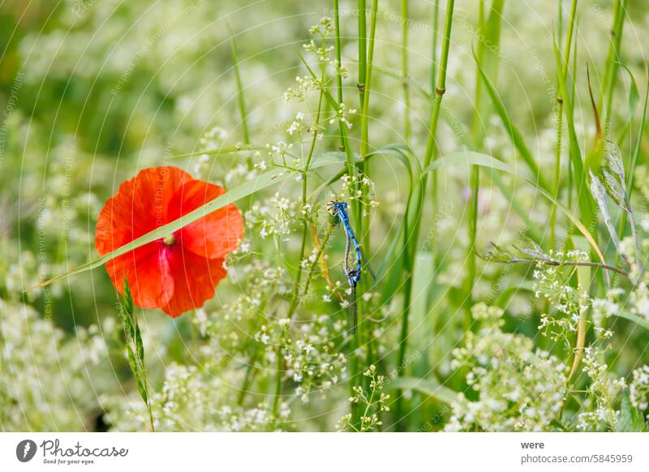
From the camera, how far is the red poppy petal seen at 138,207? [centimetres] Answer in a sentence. From the viewpoint of this photo, the red poppy petal seen at 138,207 is 36.8 cm away.
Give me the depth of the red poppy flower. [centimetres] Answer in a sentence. Looking through the camera, the red poppy flower is about 37.6 cm away.
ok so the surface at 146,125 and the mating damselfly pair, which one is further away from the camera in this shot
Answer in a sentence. Of the surface at 146,125 and the mating damselfly pair, the more remote from the camera is the surface at 146,125.
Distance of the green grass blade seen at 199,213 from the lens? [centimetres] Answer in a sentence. The z-distance from the camera to the green grass blade seen at 199,213 is 35.9 cm.
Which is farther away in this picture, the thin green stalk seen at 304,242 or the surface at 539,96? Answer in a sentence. Comparing the thin green stalk seen at 304,242 with the surface at 539,96, the object at greater depth is the surface at 539,96.
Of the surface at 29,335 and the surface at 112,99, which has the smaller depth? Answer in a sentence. Between the surface at 29,335 and the surface at 112,99, the one more in the foreground is the surface at 29,335.
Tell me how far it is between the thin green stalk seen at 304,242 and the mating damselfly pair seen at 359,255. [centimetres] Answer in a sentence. The 3D distance between the thin green stalk seen at 304,242 and the mating damselfly pair seen at 359,255 comes to 2.6 cm.
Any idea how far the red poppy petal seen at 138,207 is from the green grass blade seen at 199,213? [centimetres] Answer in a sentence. As the crow flies, the red poppy petal seen at 138,207 to the green grass blade seen at 199,213 is 2.8 cm.
